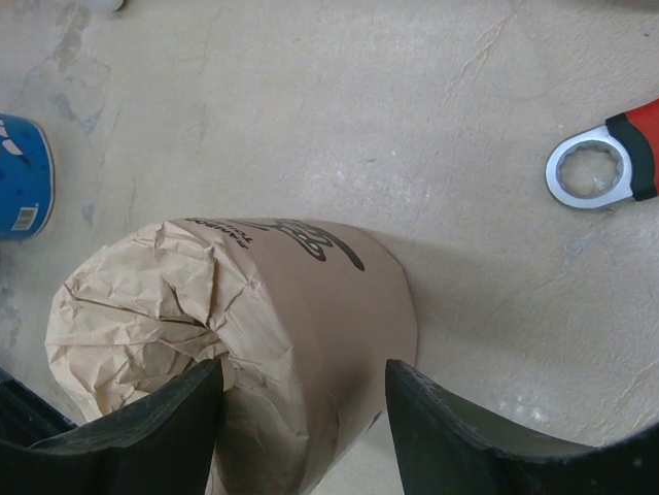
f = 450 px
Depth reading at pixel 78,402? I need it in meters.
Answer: 0.148 m
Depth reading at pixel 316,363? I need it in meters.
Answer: 0.121 m
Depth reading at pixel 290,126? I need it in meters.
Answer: 0.256 m
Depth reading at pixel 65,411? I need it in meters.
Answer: 0.375 m
